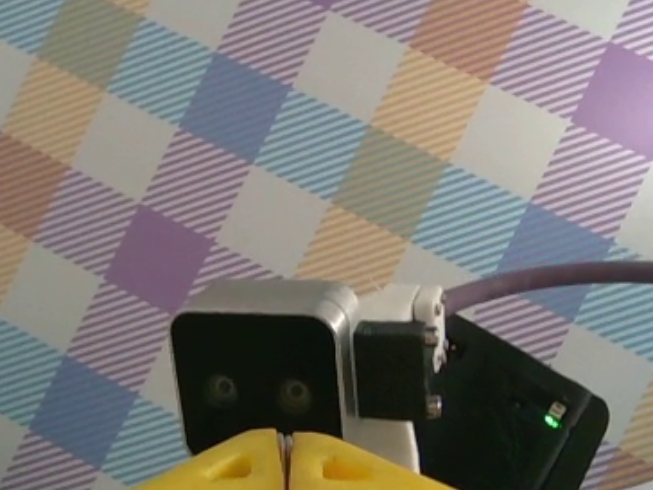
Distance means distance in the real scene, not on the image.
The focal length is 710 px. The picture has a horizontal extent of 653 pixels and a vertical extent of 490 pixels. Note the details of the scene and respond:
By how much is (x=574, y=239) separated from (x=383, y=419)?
58.8 centimetres

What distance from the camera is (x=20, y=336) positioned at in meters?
0.725

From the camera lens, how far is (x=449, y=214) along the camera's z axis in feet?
2.319

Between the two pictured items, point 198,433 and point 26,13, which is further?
point 26,13

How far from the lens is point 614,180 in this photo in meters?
0.699

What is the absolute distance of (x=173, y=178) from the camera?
2.363 ft

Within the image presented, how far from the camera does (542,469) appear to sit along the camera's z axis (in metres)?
0.232

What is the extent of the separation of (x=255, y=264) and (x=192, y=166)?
0.121 meters

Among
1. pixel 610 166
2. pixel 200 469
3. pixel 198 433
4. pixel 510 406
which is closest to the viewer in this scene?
pixel 200 469

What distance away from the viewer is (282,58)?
0.714 metres

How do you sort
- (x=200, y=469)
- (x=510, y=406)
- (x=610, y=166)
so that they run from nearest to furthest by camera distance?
(x=200, y=469), (x=510, y=406), (x=610, y=166)

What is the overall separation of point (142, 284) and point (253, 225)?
13.1 cm

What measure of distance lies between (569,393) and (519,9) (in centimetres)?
55.9

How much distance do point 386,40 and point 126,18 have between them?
0.274m

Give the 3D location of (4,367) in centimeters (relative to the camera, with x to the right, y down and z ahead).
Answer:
(-33.9, 12.8, 72.5)

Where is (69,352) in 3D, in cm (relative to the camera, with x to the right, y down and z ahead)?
(-26.8, 11.2, 72.3)

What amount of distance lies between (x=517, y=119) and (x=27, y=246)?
0.520 meters

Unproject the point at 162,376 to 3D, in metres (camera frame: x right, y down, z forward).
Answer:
(-0.169, 0.134, 0.719)

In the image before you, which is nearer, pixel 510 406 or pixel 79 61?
pixel 510 406

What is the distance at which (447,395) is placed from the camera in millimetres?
236

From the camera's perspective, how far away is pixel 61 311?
0.724 metres

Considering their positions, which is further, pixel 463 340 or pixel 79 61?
pixel 79 61

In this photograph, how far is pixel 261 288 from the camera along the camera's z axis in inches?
6.79
